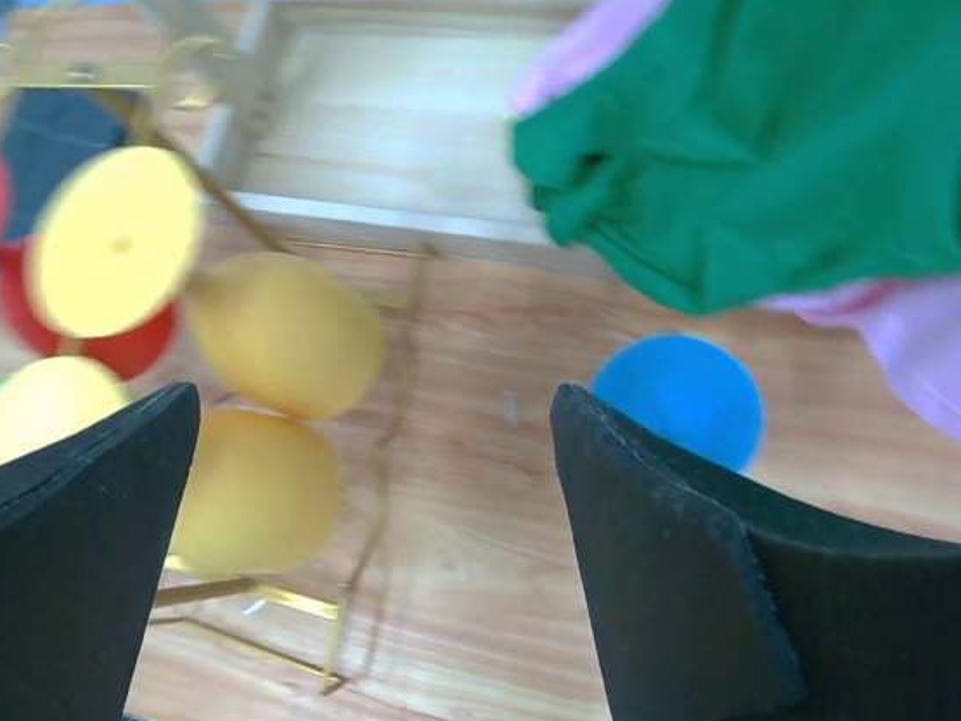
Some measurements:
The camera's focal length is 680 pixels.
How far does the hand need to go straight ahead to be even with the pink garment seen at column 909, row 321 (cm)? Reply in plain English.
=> The forward distance from the fingertips along the approach axis to the pink garment seen at column 909, row 321 is 11.8 centimetres.
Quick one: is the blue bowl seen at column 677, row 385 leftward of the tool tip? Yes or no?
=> no
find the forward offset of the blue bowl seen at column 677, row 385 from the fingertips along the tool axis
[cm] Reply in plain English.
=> The approach-axis offset between the TCP and the blue bowl seen at column 677, row 385 is 13.5 centimetres.
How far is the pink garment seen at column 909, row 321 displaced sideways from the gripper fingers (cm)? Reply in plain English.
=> The left/right displacement of the pink garment seen at column 909, row 321 relative to the tool tip is 24.4 centimetres to the right.
